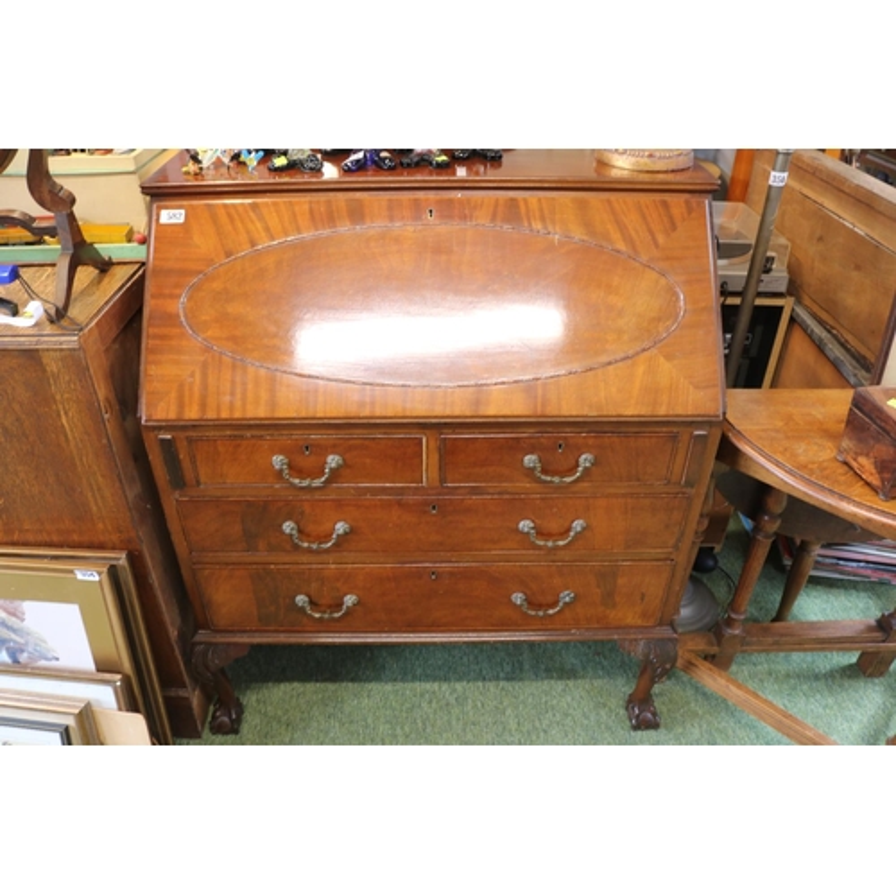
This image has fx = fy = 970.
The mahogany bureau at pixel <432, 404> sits 145 cm from the camera.
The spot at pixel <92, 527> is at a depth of 158 cm.
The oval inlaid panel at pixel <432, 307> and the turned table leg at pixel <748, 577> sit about 79 cm from each other.
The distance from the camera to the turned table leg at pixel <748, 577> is 179 cm.
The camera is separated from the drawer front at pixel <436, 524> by 158 cm.
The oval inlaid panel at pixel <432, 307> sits 150 cm from the camera.
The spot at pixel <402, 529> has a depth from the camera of 158 cm.
